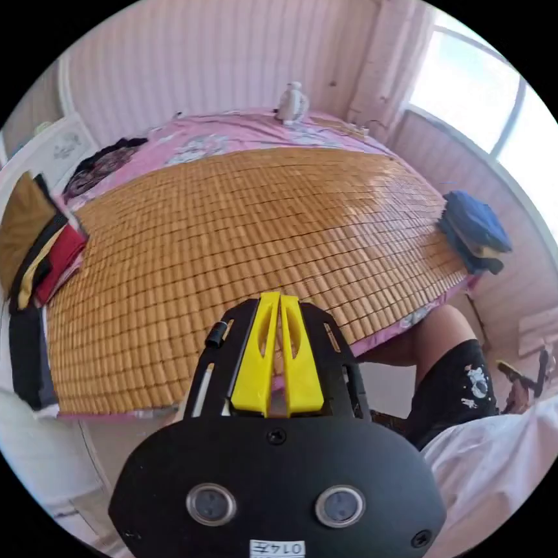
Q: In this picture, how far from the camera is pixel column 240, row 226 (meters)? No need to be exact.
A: 0.56 meters
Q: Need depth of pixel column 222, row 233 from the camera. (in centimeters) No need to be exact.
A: 54 centimeters
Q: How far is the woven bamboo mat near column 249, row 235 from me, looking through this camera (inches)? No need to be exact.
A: 21 inches
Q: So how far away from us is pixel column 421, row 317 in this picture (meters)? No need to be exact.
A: 0.51 meters
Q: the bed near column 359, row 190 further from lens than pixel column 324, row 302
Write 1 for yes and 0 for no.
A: 1
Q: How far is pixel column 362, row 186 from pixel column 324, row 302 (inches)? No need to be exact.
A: 26 inches
